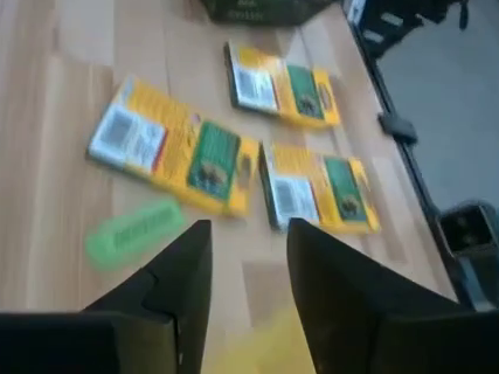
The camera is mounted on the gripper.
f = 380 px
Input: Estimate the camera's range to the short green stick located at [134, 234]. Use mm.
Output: About 230 millimetres.
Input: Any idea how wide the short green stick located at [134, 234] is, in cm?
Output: About 2.5 centimetres.
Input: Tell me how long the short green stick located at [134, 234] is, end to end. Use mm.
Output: About 65 millimetres.
